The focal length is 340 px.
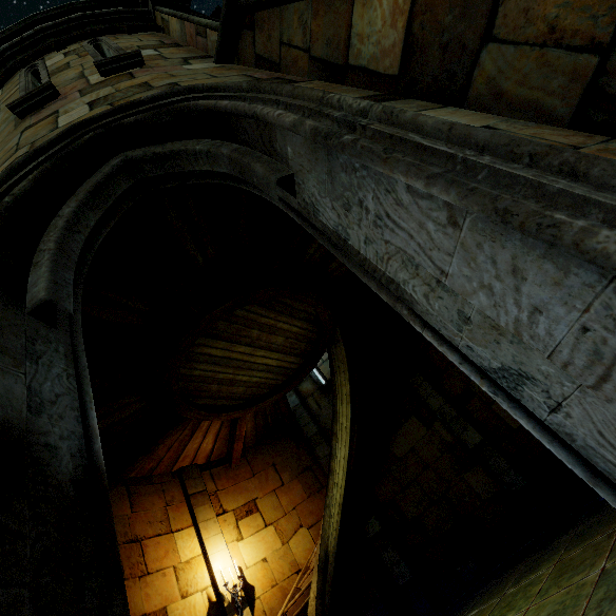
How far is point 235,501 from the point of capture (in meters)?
8.68

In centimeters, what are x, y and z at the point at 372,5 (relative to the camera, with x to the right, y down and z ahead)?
(40, -184, 212)

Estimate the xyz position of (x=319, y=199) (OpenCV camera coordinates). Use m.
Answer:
(0.06, -0.56, 1.76)

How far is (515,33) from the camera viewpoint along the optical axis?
1.51 metres

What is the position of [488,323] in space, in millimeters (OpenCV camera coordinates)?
(593, 52, 1100)

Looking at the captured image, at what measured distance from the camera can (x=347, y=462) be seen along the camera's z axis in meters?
7.27

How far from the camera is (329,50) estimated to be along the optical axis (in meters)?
2.56

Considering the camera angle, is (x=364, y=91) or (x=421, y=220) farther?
(x=364, y=91)

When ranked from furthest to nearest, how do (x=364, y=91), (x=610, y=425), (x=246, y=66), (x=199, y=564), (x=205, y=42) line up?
(x=199, y=564)
(x=205, y=42)
(x=246, y=66)
(x=364, y=91)
(x=610, y=425)

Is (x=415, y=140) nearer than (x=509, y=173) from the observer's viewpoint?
No

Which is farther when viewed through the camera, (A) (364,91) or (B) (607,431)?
(A) (364,91)

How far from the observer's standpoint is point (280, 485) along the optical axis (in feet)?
30.2

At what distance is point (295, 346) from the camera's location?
7.63m

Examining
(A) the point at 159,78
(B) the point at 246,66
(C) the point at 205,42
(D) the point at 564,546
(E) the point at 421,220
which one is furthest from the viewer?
(D) the point at 564,546

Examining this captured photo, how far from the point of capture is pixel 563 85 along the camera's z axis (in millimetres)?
1419

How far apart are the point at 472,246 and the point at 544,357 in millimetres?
383

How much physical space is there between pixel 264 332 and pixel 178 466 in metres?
4.77

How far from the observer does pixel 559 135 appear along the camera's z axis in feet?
4.54

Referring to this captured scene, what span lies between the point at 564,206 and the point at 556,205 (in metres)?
0.02

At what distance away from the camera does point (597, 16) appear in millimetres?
1275

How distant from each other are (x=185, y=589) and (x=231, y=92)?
340 inches

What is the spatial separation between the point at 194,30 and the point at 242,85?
3.82 meters

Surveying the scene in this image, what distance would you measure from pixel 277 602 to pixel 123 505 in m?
3.98
